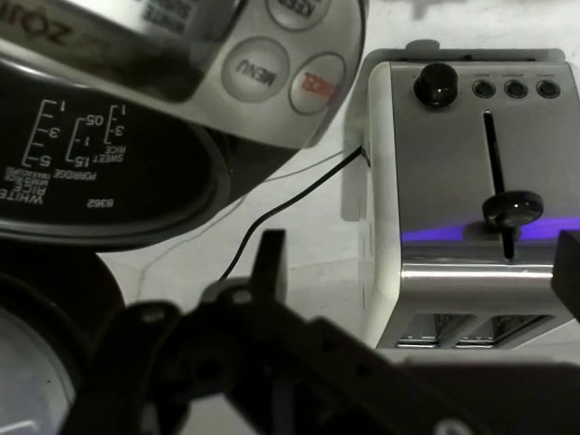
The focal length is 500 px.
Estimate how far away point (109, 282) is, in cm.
33.6
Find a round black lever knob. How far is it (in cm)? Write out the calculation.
Position in the image: (512, 209)
Opposite edges: (483, 212), (542, 206)
Span in pixels = √((542 - 483)² + (212 - 206)²) = 59 px
Actual span ≈ 3.1 cm
Distance = focal length × actual span / span in pixels = 500 × 3.1 / 59 = 26.3 cm
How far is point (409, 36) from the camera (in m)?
0.364
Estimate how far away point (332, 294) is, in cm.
80.8
